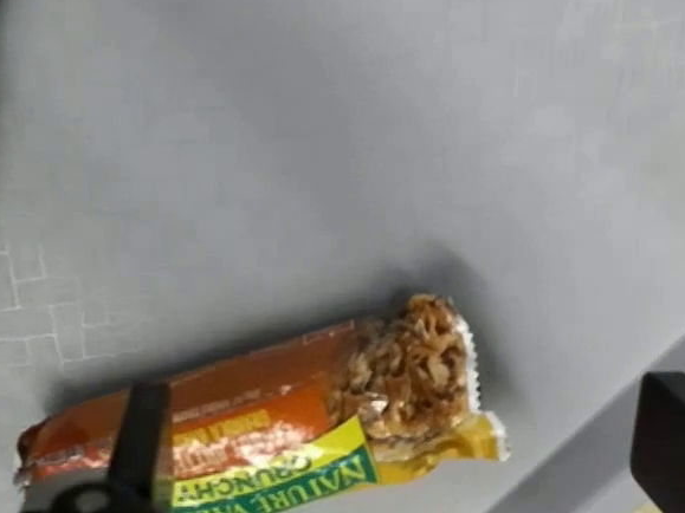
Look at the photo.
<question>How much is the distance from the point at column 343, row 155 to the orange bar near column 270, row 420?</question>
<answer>About 0.069 m apart.</answer>
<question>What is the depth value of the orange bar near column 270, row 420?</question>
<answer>Approximately 0.209 m.</answer>
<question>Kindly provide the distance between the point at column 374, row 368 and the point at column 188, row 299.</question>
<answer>That's roughly 0.054 m.</answer>
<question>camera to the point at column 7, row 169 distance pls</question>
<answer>The depth is 0.215 m.</answer>
